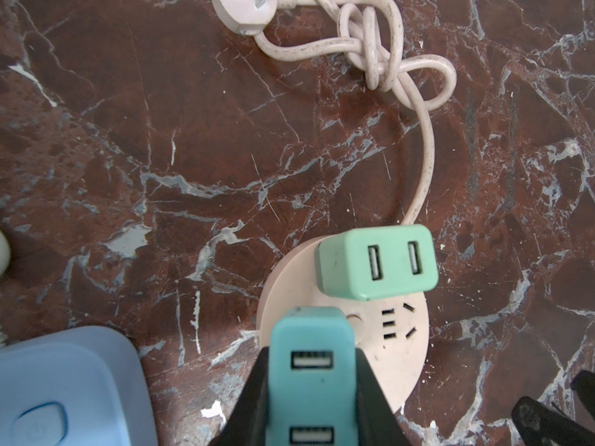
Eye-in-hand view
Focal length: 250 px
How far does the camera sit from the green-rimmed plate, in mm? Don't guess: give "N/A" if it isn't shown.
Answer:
N/A
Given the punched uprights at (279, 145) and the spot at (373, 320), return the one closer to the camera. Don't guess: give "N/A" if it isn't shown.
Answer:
N/A
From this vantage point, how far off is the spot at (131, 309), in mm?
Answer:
143 mm
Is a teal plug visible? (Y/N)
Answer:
Y
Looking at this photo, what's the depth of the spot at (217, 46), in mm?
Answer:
167 mm
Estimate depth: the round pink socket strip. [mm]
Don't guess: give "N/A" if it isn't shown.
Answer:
140 mm
